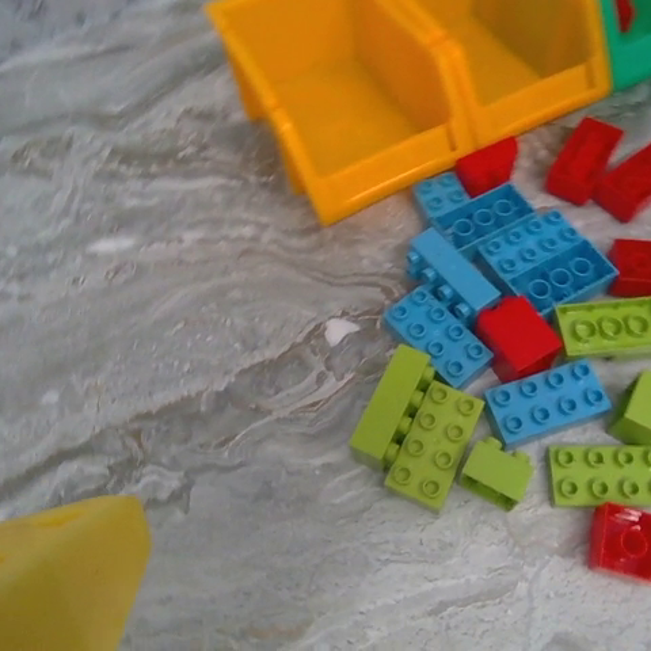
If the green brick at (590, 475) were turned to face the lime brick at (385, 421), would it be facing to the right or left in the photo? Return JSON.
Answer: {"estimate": "left"}
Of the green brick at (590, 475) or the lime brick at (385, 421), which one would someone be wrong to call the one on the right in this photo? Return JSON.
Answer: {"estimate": "the lime brick"}
